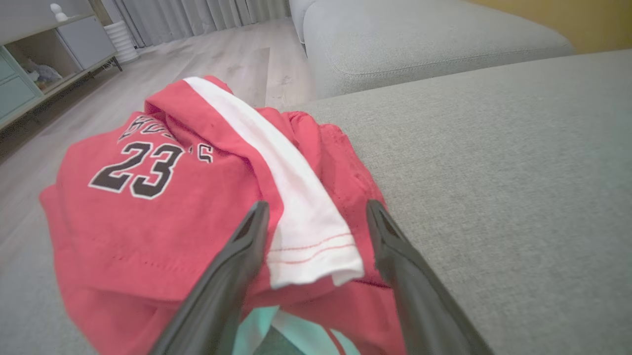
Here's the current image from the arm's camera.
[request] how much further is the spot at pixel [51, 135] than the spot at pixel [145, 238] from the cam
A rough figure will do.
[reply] 124 cm behind.
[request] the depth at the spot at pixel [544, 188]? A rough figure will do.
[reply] Looks like 16 cm.
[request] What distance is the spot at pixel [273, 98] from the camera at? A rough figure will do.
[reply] Around 124 cm.
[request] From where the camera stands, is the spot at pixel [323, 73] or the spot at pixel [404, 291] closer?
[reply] The spot at pixel [404, 291], I think.
